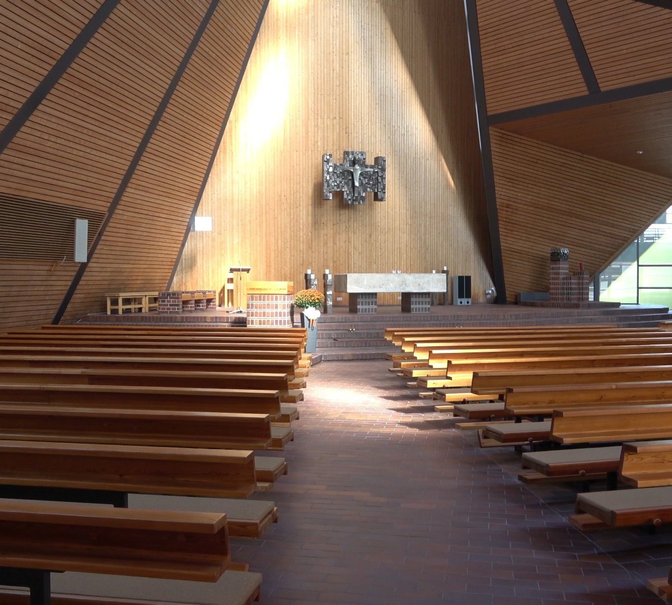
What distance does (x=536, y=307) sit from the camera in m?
13.2

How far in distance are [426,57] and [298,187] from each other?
3996 mm

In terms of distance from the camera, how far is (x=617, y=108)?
10.2m

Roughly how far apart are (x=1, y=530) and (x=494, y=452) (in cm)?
321

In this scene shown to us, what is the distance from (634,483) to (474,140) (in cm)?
1305

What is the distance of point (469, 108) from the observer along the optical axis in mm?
14680

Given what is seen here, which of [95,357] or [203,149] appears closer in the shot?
[95,357]

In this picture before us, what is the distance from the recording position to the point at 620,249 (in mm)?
15000

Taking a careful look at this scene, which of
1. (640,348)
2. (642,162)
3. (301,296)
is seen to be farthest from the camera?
(642,162)

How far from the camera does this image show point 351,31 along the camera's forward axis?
13945 millimetres

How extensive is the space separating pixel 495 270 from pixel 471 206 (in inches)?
63.8

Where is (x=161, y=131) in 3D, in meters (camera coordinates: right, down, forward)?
(-2.66, -2.60, 10.22)

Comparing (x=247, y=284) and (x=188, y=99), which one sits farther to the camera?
(x=188, y=99)

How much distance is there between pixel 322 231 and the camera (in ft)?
45.6

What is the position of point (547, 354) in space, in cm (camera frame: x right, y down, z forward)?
(169, 42, 535)

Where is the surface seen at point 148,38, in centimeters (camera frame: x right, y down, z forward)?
(-241, -338, 862)

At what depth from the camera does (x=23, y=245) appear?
8586mm

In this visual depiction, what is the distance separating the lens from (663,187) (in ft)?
46.7

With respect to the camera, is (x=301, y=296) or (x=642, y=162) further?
(x=642, y=162)

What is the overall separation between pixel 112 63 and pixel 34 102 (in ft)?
4.35

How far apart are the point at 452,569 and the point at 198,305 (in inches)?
422

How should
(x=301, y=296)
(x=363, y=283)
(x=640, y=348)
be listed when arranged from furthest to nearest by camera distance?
(x=363, y=283) → (x=301, y=296) → (x=640, y=348)

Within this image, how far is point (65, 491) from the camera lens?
238 cm
